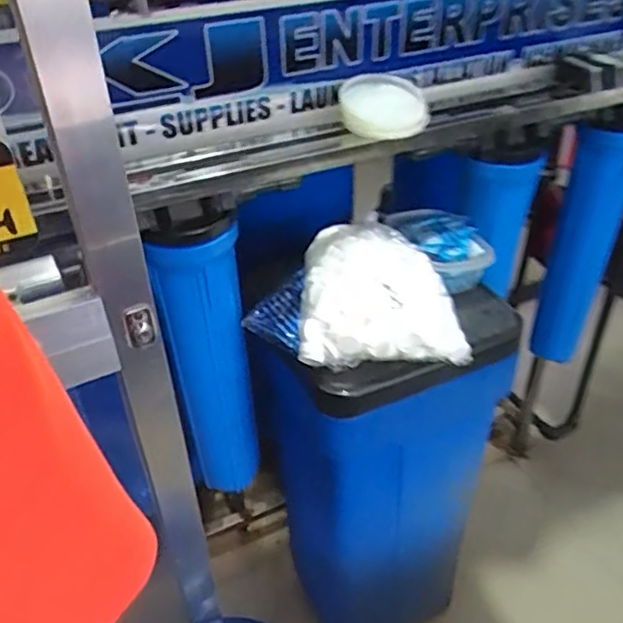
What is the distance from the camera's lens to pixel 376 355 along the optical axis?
0.773 meters

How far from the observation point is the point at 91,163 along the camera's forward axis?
492 millimetres

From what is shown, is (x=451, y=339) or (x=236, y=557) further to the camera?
(x=236, y=557)

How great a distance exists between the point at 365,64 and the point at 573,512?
1.252m

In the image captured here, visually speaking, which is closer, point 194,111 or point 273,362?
point 194,111

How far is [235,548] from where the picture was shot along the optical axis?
146.3cm

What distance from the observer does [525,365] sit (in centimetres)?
155.3

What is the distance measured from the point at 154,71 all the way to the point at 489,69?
0.482 metres

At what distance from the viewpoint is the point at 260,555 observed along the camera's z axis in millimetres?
1451

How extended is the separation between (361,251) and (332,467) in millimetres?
335

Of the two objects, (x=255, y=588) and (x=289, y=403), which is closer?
(x=289, y=403)

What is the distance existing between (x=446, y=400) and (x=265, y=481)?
32.17 inches

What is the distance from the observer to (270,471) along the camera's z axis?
1538mm

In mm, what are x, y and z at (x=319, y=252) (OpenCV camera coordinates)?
(10, -80, 822)

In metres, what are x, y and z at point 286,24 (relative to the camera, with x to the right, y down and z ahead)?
(-0.031, -0.364, 0.762)

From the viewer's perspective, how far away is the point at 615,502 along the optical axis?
1509 mm

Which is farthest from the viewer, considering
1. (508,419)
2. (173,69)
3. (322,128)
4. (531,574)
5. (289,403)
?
(508,419)

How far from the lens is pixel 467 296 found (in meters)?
0.895

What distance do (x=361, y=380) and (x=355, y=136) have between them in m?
0.317

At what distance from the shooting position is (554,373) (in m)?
1.560

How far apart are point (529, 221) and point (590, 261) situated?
169mm

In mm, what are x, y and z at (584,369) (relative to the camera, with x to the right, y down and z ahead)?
(708, 150, 1578)

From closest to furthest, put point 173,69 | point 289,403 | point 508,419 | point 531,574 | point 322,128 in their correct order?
point 173,69
point 322,128
point 289,403
point 531,574
point 508,419
